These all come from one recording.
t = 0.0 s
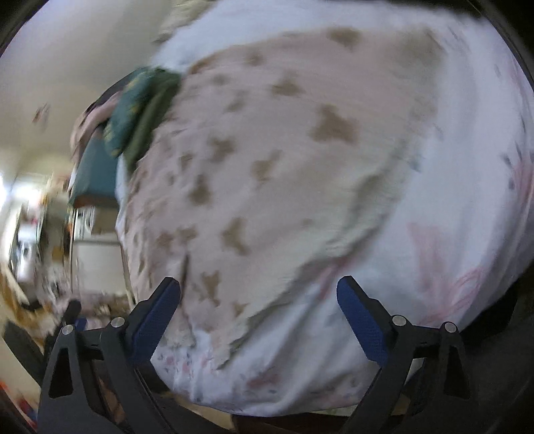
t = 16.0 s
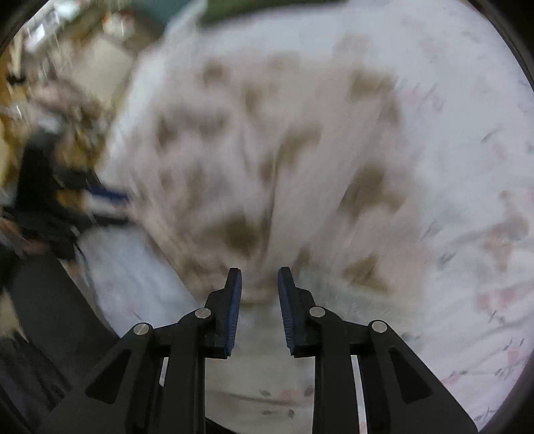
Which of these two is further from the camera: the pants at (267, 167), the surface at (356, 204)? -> the pants at (267, 167)
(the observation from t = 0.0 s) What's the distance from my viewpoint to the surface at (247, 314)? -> 169 mm
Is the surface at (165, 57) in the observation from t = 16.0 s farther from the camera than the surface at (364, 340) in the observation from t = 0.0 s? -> yes
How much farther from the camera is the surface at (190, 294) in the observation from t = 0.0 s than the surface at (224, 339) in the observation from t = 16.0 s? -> 154 mm
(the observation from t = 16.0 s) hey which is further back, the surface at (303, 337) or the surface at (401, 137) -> the surface at (401, 137)
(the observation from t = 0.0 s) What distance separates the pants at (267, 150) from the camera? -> 172 mm
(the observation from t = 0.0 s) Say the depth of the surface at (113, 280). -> 2002 mm
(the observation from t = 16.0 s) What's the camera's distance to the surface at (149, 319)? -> 206 mm
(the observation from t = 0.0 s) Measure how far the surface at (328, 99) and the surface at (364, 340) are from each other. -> 164 mm
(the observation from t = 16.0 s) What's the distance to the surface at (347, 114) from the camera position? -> 156 mm
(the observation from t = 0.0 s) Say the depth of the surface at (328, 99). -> 136 mm
